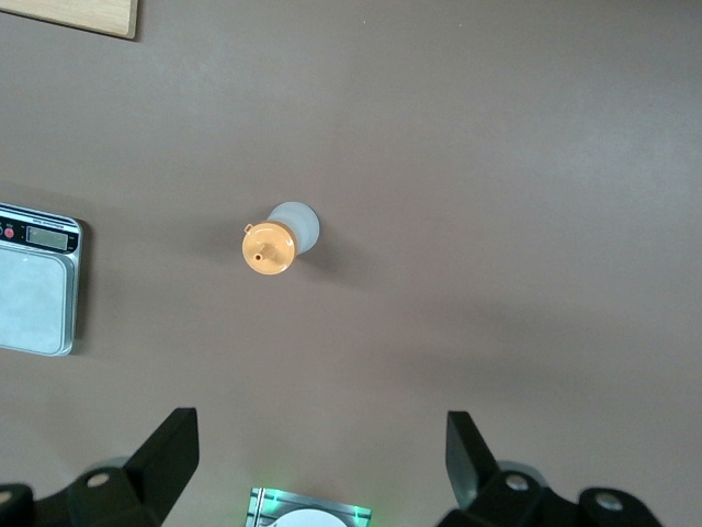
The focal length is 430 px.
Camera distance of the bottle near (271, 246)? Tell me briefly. The bottle near (271, 246) sits about 16.5 inches away.
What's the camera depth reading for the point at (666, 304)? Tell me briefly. 23.1 inches, roughly.
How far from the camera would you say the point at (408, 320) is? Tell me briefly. Roughly 23.6 inches from the viewpoint.
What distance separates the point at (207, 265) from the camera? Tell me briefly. That's 23.2 inches.
